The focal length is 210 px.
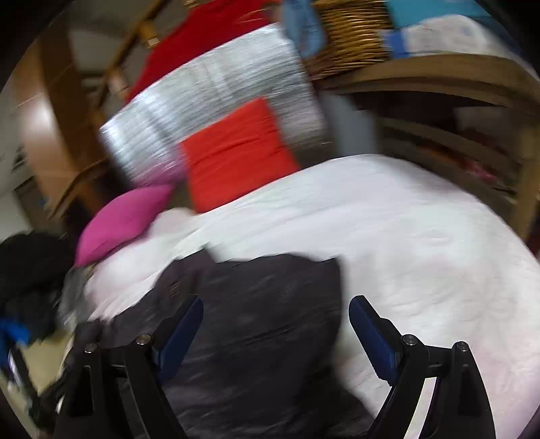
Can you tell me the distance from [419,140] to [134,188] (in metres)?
1.30

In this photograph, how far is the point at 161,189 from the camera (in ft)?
2.36

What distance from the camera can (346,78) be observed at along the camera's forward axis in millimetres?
437

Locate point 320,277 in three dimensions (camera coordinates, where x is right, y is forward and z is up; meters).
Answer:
(0.050, 0.214, -0.043)

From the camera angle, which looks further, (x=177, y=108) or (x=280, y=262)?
(x=177, y=108)

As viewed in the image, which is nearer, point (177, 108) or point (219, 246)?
point (219, 246)

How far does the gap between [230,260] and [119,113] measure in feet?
3.07

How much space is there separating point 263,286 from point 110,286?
0.63 metres

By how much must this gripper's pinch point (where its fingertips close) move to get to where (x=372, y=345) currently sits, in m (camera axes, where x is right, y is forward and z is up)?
(0.044, -0.052, -0.012)

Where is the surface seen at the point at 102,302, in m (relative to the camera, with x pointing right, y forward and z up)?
(-0.632, 0.545, -0.238)

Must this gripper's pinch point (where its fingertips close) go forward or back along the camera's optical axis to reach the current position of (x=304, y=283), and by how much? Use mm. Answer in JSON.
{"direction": "forward", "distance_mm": 88}

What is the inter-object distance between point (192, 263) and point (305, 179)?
36.0cm

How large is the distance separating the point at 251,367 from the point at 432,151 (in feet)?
2.64

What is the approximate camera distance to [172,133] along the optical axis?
0.76 metres

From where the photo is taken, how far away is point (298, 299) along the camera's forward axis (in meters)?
0.21

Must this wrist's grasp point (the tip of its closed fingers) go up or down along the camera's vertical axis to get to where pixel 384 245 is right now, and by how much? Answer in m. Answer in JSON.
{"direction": "up", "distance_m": 0.025}

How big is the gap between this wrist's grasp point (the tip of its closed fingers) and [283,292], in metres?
0.10

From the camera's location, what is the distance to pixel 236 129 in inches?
27.33

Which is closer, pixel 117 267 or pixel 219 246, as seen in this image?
pixel 219 246

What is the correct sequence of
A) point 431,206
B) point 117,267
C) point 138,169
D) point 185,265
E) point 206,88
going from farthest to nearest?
1. point 138,169
2. point 206,88
3. point 117,267
4. point 185,265
5. point 431,206

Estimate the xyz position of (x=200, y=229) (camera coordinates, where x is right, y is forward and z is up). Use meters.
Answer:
(-0.199, 0.545, 0.022)

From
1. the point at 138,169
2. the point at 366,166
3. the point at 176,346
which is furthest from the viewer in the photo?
the point at 138,169

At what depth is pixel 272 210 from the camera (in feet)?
1.51

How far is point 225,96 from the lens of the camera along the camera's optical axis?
0.69 metres

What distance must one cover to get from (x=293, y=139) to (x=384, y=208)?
2.029 feet

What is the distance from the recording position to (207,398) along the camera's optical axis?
167mm

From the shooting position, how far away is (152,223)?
0.59 meters
